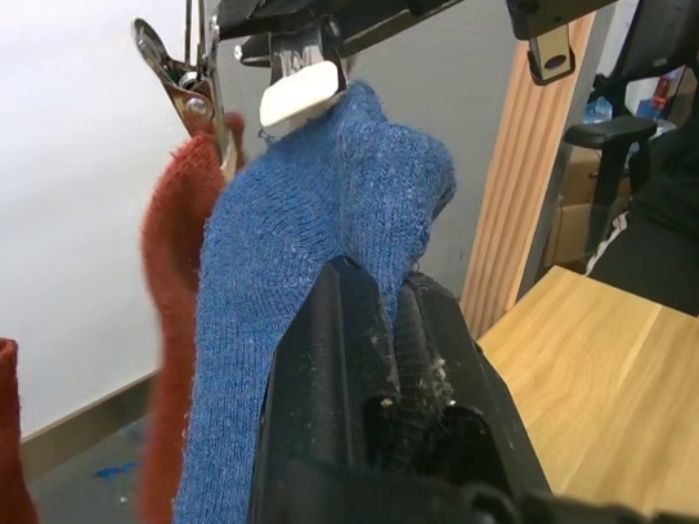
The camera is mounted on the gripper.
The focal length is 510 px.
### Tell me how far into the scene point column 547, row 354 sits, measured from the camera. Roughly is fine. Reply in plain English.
Point column 547, row 354 sits about 42 centimeters away.

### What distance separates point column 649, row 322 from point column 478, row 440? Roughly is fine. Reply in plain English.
Just about 46 centimeters.

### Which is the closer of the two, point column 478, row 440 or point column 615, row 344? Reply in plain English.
Point column 478, row 440, it seems.

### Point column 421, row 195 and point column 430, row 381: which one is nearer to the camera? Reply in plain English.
Closer: point column 430, row 381

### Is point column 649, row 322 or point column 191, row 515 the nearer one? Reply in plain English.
Point column 191, row 515, it seems.

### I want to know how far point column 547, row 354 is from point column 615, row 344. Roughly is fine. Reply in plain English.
Approximately 6 centimeters.

